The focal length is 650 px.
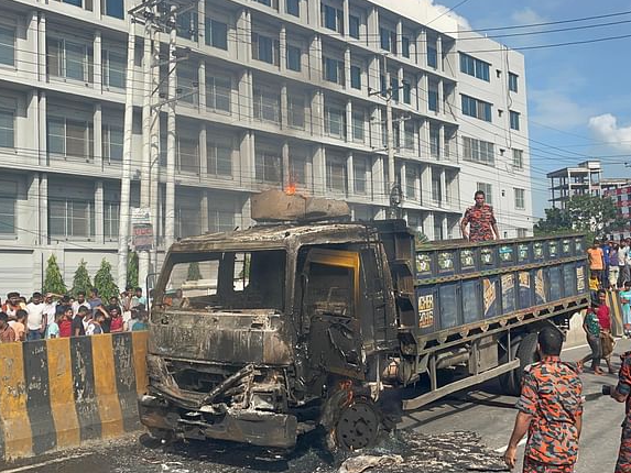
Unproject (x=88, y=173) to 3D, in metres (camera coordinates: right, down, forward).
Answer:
(-9.40, -2.63, 27.35)

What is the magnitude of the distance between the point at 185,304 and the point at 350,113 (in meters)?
33.6

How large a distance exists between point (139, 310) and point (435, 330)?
24.1 feet

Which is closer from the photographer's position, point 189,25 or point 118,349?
point 118,349

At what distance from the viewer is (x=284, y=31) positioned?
1385 inches

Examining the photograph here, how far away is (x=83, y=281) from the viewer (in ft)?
85.3

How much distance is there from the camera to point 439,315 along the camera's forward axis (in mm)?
7851

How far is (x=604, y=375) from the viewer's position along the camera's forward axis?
11.4 metres

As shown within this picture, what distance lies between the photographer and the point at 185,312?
6.90 m

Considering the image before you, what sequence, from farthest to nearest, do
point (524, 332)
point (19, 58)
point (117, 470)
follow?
point (19, 58) → point (524, 332) → point (117, 470)

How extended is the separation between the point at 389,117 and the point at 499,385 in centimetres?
2976

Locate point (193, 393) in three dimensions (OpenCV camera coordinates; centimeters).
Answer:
(-121, 156, 652)

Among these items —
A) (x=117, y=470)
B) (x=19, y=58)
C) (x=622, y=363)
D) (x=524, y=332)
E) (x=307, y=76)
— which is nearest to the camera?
(x=622, y=363)

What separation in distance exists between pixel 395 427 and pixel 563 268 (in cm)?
447

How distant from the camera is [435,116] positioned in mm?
45289

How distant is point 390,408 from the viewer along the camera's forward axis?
7662mm

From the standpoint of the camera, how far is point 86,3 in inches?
1084

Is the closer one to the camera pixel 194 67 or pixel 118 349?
pixel 118 349

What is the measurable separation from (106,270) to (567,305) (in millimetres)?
19886

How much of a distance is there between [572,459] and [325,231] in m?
3.51

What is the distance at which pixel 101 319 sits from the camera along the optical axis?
11.1 m

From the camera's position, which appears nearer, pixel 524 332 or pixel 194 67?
pixel 524 332

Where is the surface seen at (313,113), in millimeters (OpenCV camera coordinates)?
(-122, -7144, 38075)
